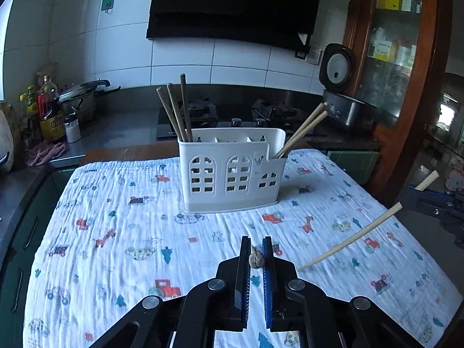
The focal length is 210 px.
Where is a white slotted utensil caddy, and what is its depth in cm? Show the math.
Pixel: (229, 171)
Edge pixels: (181, 171), (284, 167)
Size in the image = √((284 - 181)² + (171 - 167)²) = 103 px
Real size ≈ 18.5 cm
Depth = focal length · real size / size in the image = 210 · 18.5 / 103 = 37.7 cm
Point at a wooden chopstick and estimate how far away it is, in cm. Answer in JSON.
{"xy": [427, 182], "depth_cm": 13.7}
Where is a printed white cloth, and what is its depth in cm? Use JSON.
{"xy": [120, 240], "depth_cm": 29.5}
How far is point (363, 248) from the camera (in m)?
0.359
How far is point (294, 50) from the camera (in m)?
1.020
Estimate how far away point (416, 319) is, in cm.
22.8
